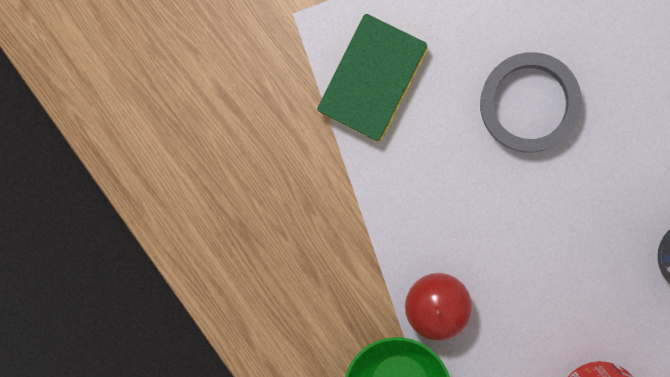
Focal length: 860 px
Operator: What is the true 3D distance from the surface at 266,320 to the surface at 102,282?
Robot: about 45.8 cm
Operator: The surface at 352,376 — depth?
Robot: about 88.9 cm
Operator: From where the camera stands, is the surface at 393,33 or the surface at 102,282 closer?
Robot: the surface at 393,33
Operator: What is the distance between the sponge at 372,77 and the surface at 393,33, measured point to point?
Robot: about 5.0 cm
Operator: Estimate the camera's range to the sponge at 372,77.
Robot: about 89.2 cm
